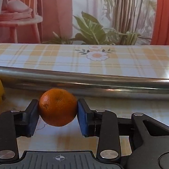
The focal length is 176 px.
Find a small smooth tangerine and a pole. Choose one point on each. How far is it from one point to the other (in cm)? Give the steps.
Small smooth tangerine: pixel (58, 107), depth ≈ 12.5 cm
Pole: pixel (113, 82), depth ≈ 19.1 cm
Gap across the image ≈ 6.3 cm
Depth gap = 19.1 − 12.5 = 6.6 cm
Distance = √(gap across the image² + depth gap²) = √(6.3² + 6.6²) = 9.1 cm
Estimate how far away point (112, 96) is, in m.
0.195
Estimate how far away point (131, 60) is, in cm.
27.8
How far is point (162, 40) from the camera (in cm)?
52.0
